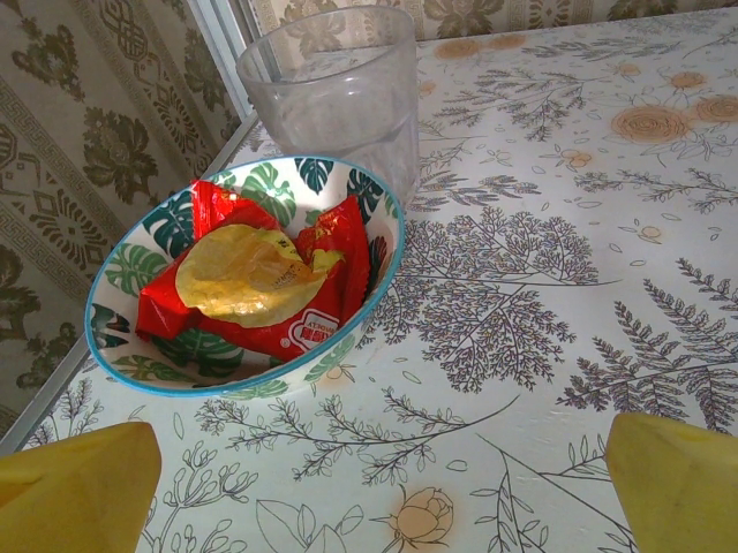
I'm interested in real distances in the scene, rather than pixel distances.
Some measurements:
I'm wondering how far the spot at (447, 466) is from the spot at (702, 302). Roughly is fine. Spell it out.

Five inches.

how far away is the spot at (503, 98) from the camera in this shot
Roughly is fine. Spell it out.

Twelve inches.

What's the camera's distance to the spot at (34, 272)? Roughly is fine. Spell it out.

Eleven inches.

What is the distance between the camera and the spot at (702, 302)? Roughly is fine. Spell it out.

Seven inches.

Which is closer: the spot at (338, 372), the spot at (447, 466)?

The spot at (447, 466).

